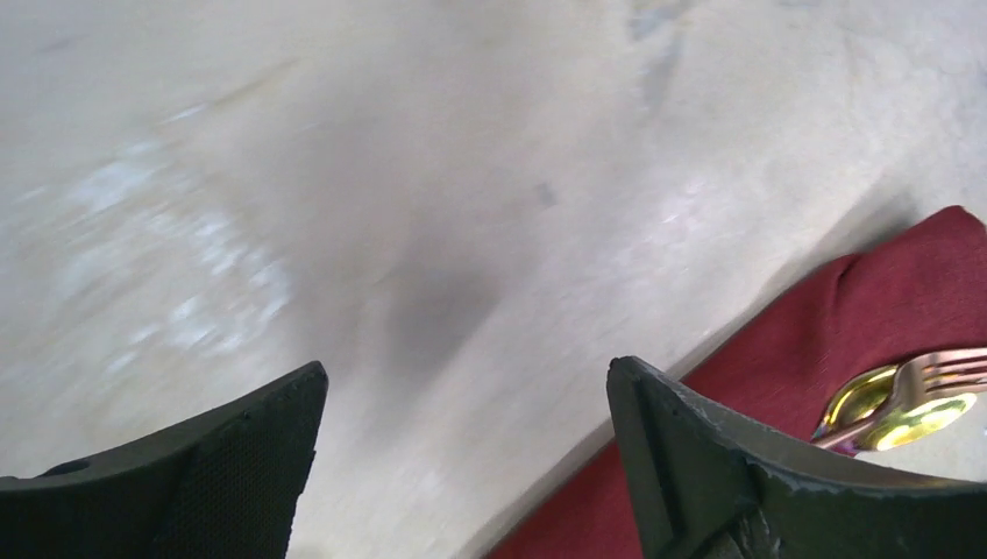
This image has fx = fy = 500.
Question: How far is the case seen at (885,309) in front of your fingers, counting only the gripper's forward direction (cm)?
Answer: 5.3 centimetres

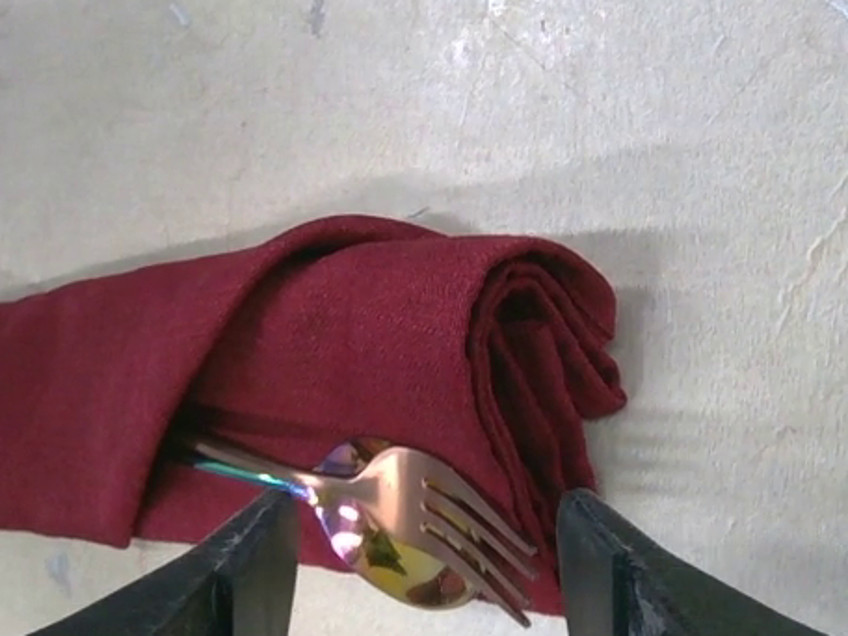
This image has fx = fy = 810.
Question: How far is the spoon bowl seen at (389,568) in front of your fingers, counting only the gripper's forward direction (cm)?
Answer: 1.3 centimetres

